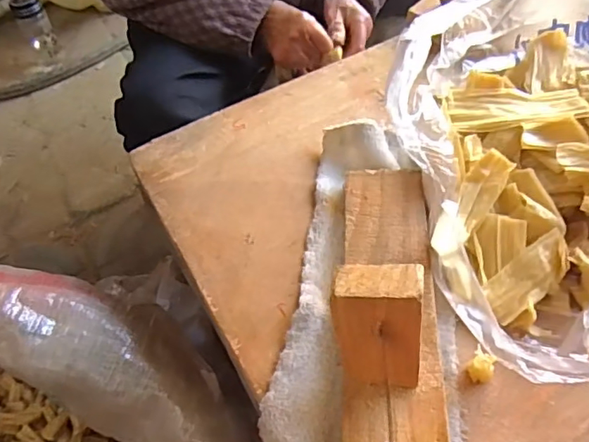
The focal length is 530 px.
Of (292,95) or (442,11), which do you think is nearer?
(442,11)

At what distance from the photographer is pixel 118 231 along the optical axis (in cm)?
102.8

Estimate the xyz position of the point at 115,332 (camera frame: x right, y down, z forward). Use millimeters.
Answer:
(-149, 92, 430)

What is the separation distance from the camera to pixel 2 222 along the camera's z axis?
1039mm

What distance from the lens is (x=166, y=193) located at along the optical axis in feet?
1.478

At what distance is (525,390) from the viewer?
0.333 metres

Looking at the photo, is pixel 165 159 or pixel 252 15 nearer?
pixel 165 159

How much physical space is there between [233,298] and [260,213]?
8.0cm

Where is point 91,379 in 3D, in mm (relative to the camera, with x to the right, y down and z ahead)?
(-162, 126, 412)

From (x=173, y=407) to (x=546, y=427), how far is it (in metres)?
0.257

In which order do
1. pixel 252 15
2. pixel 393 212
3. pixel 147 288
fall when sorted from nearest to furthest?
1. pixel 393 212
2. pixel 252 15
3. pixel 147 288

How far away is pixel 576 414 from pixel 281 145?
0.992ft

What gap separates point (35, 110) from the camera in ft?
3.982

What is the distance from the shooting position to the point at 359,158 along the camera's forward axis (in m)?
0.443

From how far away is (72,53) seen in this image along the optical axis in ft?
4.428

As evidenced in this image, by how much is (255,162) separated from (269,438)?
9.24 inches

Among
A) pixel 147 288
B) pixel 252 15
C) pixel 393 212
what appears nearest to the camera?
pixel 393 212

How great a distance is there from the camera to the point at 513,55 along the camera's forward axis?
45.2cm

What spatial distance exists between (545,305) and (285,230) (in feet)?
0.632

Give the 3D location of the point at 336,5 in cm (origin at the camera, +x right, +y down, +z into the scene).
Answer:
(5.6, -29.1, 71.3)

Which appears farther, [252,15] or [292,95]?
[252,15]

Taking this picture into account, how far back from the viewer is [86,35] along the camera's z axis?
142.5 cm

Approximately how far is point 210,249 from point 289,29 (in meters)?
0.359
